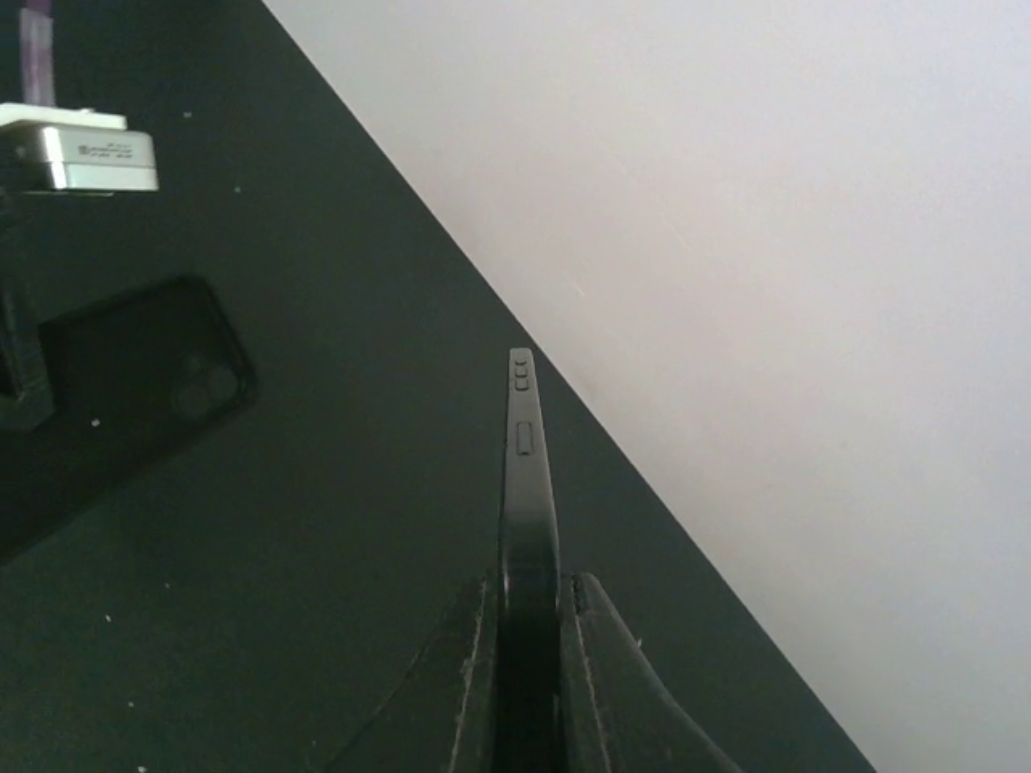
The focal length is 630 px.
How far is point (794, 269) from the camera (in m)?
0.48
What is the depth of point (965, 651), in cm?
51.7
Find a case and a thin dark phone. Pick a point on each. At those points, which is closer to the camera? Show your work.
Case: at (145, 379), depth ≈ 29.3 cm
Thin dark phone: at (527, 483), depth ≈ 10.5 cm
Depths: 10.5 < 29.3
Answer: thin dark phone
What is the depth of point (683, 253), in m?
0.53
